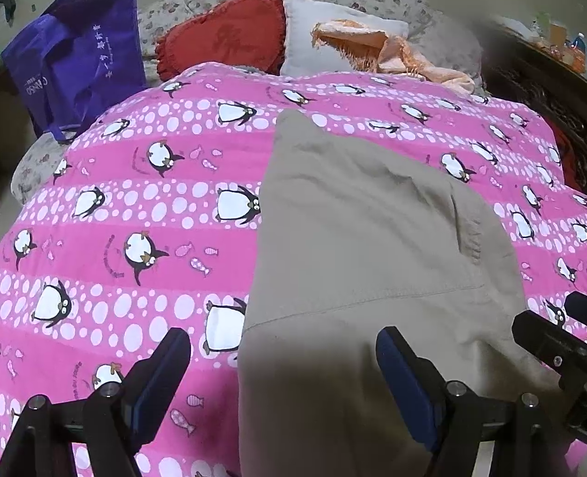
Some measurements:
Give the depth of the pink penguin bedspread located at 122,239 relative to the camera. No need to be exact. about 10 inches
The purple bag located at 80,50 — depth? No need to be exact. about 14 inches
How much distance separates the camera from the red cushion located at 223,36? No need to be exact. about 26 inches
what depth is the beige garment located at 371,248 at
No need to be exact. about 7 inches
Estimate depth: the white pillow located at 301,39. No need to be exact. about 26 inches
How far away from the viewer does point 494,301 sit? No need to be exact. about 6 inches
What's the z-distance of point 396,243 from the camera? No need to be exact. about 7 inches
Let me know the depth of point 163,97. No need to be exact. about 14 inches
